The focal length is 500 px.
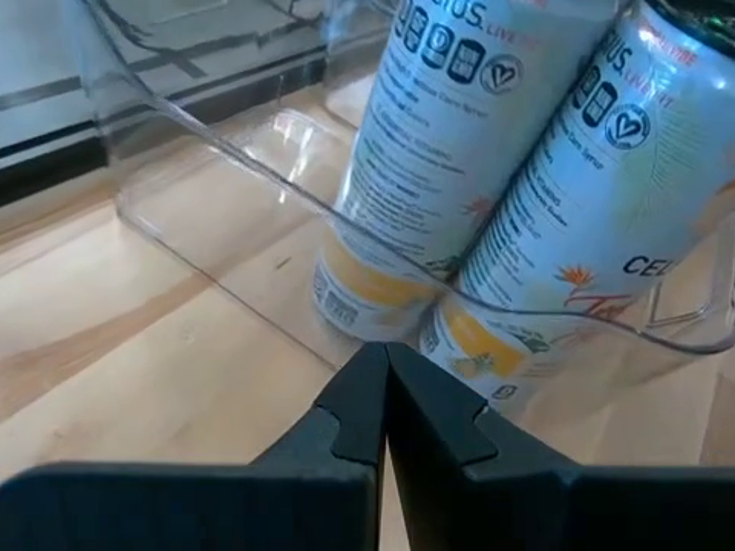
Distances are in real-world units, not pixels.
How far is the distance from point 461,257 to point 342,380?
0.337ft

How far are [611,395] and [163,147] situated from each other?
0.27m

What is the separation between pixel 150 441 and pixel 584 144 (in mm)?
169

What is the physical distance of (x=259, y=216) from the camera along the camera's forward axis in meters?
0.26

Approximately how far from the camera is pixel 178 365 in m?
0.20

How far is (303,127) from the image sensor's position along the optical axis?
32.8cm

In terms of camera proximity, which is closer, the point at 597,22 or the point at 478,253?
the point at 597,22

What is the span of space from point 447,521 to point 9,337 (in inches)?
7.51

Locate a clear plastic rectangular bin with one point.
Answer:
[207,153]

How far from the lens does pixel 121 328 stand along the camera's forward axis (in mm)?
199

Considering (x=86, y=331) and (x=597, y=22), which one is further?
(x=86, y=331)

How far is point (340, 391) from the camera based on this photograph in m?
0.08

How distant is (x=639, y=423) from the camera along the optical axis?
0.803 ft

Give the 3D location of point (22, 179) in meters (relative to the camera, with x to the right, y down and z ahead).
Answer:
(-0.164, -0.046, 0.227)

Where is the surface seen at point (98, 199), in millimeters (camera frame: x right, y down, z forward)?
(-133, -38, 239)

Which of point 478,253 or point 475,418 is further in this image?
point 478,253

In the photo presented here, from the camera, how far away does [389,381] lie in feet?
0.28

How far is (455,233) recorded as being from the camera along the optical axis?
16.5cm

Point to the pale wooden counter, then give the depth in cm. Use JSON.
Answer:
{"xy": [37, 352], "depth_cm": 18.3}
